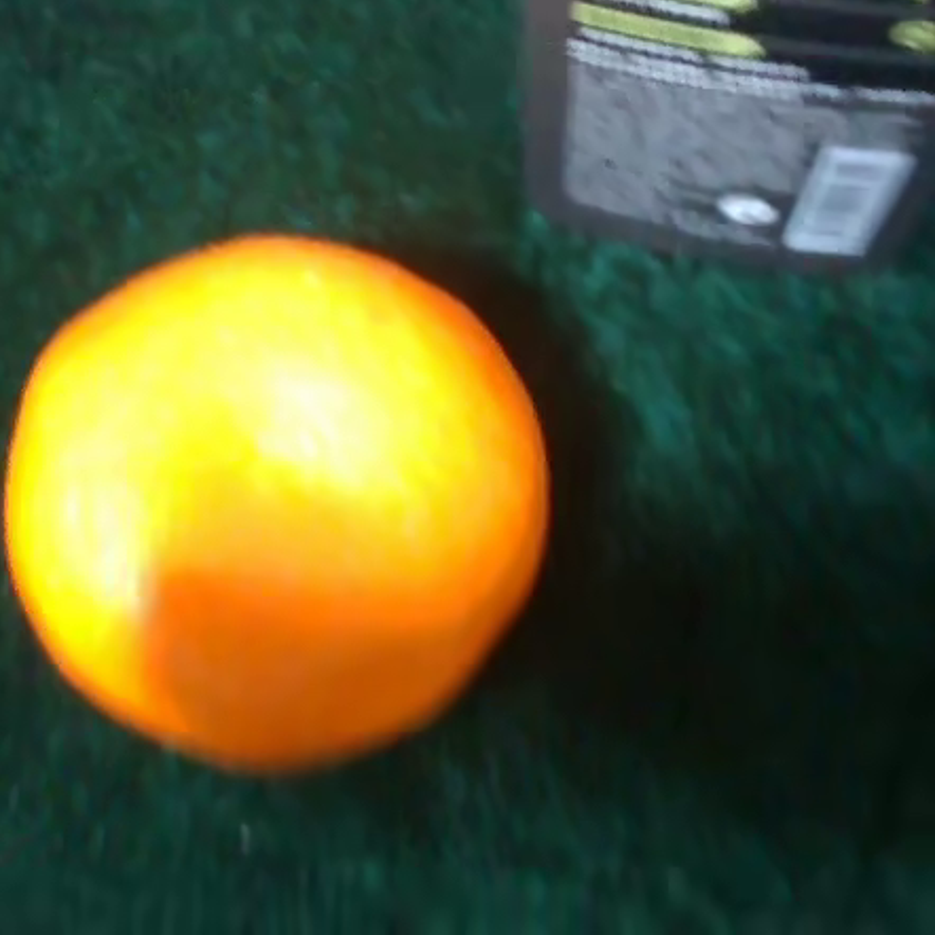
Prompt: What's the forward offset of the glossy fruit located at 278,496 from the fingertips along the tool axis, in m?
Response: 0.04 meters from the fingertips.

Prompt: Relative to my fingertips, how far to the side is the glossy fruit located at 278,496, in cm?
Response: 2 centimeters left to line up with the glossy fruit located at 278,496.

